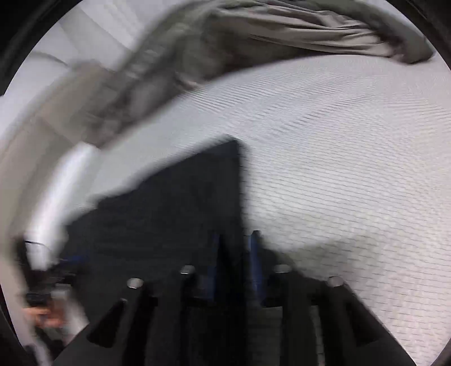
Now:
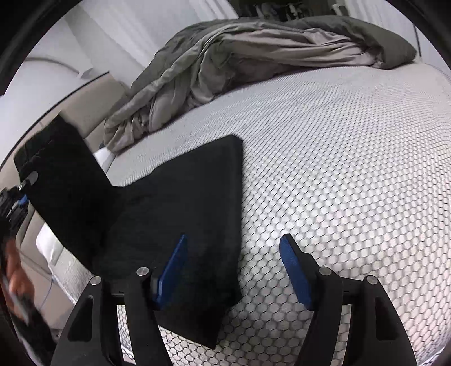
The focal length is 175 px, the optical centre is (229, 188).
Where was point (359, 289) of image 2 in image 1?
on the gripper
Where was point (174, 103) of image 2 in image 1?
[157, 90]
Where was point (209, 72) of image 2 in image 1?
[199, 54]
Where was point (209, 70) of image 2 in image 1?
[199, 51]
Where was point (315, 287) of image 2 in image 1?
on the gripper
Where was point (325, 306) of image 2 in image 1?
on the gripper
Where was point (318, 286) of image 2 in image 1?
on the gripper
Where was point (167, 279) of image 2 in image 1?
on the gripper
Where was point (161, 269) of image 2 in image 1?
on the gripper
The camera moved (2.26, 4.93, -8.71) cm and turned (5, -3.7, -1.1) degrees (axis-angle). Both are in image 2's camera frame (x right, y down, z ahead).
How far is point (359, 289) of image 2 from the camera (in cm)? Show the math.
In image 1: it moves with the camera, so can't triangulate
Depth ~ 5.1 cm
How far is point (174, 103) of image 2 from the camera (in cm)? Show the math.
In image 1: (157, 90)
Lens distortion: too large to triangulate
Depth ~ 63.2 cm
